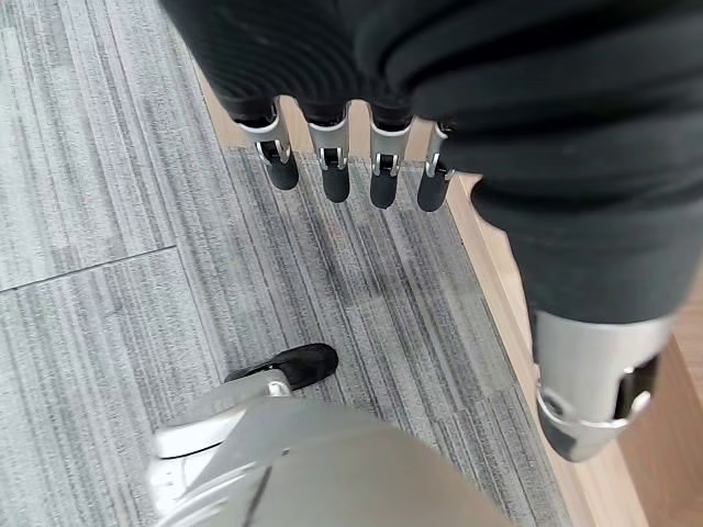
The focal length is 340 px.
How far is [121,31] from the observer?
0.591 metres

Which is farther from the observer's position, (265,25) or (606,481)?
(606,481)

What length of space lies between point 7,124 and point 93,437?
50.1cm

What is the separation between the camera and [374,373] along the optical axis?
1.971 ft

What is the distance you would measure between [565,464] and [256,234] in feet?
2.243

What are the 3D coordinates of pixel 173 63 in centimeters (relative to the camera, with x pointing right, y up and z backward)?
(-32.6, 38.4, -60.2)

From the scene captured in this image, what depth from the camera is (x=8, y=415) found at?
0.475 metres

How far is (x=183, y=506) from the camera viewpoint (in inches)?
5.81

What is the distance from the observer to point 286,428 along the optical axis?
0.602 feet

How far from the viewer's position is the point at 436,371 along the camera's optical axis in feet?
2.064

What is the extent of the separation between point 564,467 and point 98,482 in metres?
0.755

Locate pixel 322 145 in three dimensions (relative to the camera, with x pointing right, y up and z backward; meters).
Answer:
(-0.017, 0.062, -0.154)

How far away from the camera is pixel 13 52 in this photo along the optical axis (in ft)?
1.793

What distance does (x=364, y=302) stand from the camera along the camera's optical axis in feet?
2.022

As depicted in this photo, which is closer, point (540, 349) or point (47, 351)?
point (540, 349)

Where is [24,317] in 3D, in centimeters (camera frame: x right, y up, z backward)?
(-48.6, -5.1, -49.7)

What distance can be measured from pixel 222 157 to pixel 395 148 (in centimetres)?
53.2

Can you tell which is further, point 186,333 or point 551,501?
point 551,501

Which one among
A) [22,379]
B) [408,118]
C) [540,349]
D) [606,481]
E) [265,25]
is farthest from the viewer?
[606,481]

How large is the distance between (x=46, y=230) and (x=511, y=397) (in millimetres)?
832

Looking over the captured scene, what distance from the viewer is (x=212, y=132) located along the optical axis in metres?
0.599

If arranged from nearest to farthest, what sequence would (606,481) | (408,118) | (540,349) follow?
(540,349)
(408,118)
(606,481)

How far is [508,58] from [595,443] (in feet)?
0.325
